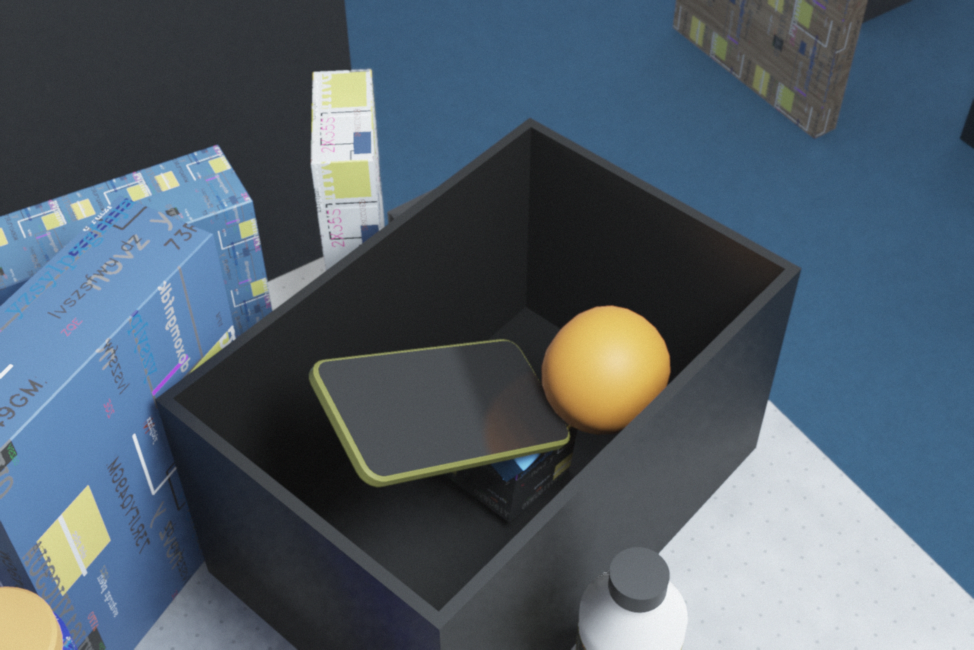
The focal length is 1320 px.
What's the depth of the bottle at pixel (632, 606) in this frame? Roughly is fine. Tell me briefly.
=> The bottle at pixel (632, 606) sits about 65 cm away.
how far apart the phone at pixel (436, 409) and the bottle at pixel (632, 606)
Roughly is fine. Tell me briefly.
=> Just about 15 cm.
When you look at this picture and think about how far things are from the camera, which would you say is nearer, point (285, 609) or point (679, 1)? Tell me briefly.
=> Point (285, 609) is in front.
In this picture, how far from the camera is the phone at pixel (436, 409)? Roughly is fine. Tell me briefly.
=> That's 71 cm.
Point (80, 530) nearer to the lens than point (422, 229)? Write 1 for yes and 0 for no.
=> 1
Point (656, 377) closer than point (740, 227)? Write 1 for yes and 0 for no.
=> 1
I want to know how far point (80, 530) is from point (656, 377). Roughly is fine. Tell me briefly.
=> 32 cm or so.
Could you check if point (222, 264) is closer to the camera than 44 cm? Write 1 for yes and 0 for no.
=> 0
